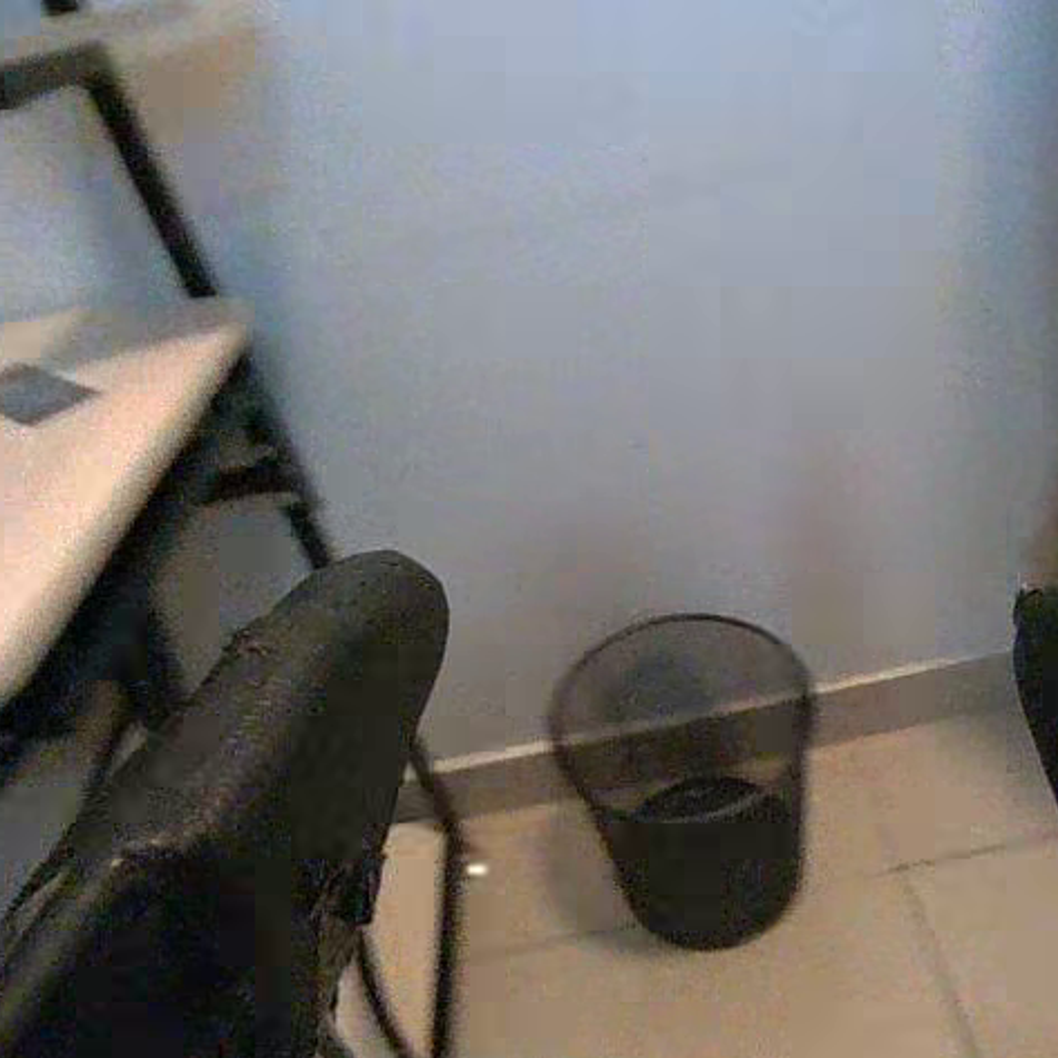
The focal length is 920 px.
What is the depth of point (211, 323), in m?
0.655
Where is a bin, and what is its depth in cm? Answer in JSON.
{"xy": [681, 770], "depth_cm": 102.5}
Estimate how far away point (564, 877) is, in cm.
98.5
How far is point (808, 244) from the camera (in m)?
0.754
